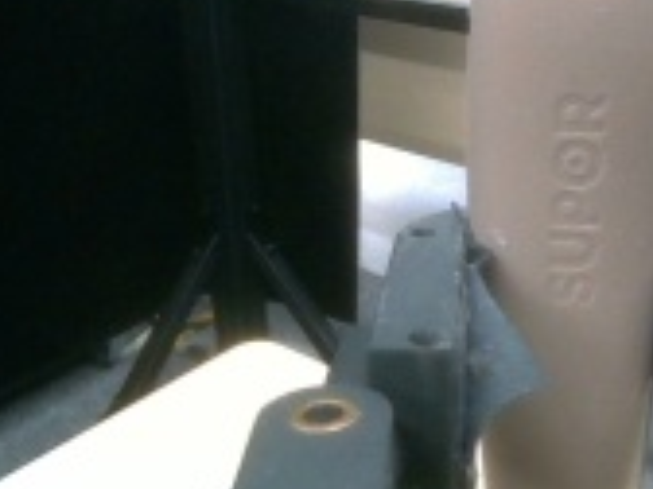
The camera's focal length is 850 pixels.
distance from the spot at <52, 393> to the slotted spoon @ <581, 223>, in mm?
1754 millimetres
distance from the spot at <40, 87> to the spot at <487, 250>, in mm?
1386 millimetres
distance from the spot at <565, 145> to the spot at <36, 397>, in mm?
1758 millimetres
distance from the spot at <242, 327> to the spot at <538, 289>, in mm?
1646 millimetres
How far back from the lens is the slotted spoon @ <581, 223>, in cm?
8.9 centimetres
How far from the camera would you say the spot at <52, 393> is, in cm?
173.5 centimetres
